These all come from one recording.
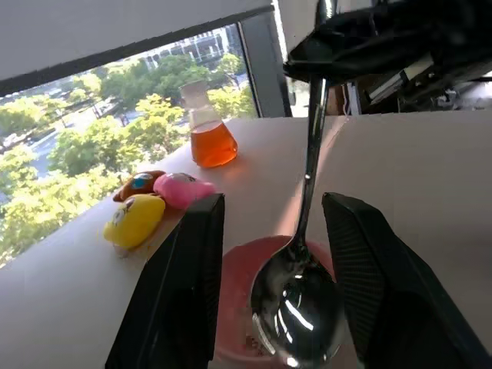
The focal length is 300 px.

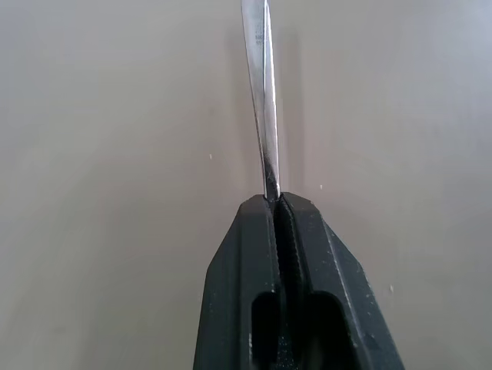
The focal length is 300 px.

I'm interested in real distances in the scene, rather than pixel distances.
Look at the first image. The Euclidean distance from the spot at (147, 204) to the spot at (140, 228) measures four centimetres.
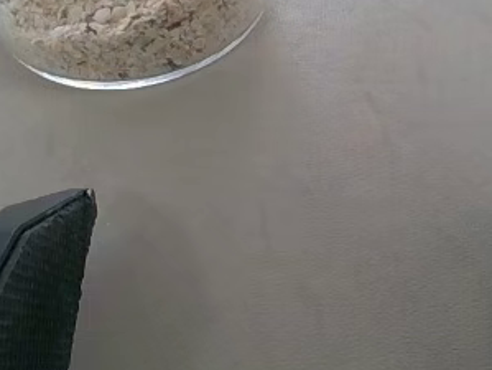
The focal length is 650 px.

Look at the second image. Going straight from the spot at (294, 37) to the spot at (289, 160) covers five centimetres.
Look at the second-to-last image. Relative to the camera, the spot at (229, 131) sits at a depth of eleven centimetres.
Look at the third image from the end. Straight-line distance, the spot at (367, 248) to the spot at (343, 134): fifty-five centimetres.
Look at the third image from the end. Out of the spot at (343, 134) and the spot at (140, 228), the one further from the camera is the spot at (343, 134).
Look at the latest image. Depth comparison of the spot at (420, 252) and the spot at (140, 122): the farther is the spot at (140, 122).
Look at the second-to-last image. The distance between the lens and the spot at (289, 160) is eleven centimetres.
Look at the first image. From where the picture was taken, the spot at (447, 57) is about fourteen centimetres away.
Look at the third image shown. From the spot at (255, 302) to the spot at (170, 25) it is six centimetres.
